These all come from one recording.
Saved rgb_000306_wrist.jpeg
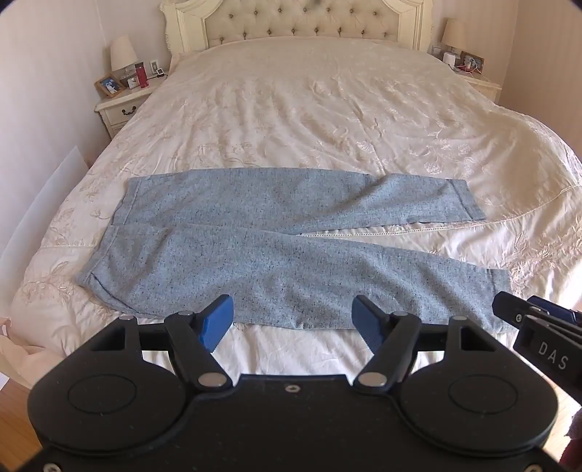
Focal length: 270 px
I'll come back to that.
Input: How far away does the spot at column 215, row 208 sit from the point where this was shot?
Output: 557 millimeters
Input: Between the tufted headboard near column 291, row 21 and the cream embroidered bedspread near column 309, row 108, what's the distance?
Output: 1153 millimeters
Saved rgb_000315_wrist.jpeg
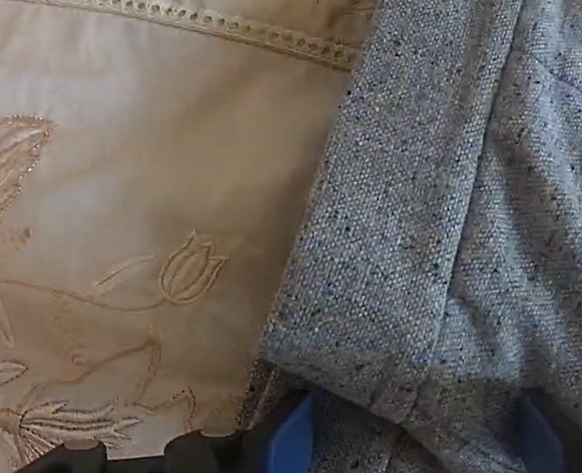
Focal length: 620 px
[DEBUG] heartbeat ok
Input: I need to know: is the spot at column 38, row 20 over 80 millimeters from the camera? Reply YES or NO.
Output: YES
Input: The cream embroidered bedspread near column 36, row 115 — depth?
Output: 167 millimeters
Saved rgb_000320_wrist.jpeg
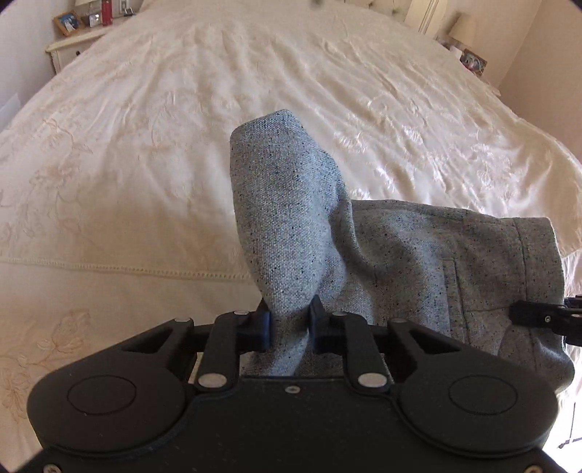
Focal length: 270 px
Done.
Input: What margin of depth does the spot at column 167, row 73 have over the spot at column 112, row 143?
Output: 133 millimeters
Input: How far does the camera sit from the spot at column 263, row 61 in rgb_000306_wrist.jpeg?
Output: 1235 millimeters
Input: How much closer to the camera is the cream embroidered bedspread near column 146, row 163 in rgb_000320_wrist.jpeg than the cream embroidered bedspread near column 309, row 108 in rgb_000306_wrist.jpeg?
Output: 551 millimeters
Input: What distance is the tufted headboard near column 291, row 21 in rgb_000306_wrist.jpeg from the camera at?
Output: 1395 millimeters
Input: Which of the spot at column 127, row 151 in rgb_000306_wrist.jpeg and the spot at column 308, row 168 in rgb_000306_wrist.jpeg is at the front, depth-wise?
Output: The spot at column 308, row 168 in rgb_000306_wrist.jpeg
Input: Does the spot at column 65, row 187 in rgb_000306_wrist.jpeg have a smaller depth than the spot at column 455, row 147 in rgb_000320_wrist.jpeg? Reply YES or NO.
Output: NO
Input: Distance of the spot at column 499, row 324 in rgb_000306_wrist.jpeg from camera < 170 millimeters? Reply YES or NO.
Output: NO
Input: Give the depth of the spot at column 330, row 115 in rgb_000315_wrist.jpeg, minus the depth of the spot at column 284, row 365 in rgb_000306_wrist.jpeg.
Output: -182 millimeters
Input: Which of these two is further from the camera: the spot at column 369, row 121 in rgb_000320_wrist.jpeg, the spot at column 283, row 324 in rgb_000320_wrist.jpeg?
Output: The spot at column 369, row 121 in rgb_000320_wrist.jpeg
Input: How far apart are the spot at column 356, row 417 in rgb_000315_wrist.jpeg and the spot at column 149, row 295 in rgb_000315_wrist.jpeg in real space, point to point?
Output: 60 millimeters
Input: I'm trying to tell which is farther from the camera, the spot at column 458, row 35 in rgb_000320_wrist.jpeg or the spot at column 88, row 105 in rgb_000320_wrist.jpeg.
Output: The spot at column 458, row 35 in rgb_000320_wrist.jpeg
